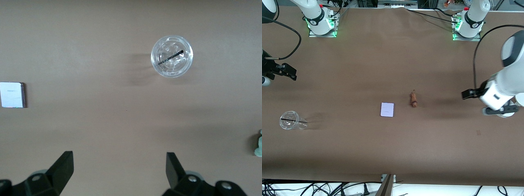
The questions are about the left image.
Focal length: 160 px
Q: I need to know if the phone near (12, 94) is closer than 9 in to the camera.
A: No
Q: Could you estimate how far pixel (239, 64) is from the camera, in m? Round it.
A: 0.51 m
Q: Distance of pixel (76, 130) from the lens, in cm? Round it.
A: 55 cm
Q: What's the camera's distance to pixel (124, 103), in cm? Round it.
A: 54 cm
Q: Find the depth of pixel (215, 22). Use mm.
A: 489 mm
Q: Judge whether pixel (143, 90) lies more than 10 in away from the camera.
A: Yes
